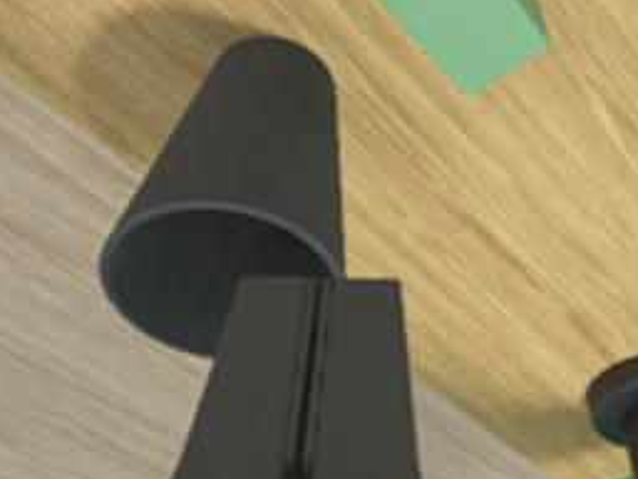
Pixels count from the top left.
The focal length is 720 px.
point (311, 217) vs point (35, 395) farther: point (35, 395)
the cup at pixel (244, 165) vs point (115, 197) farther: point (115, 197)
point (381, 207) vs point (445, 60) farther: point (381, 207)
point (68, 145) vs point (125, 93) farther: point (68, 145)
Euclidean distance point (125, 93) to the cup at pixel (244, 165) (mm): 127
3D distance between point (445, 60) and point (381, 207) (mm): 134
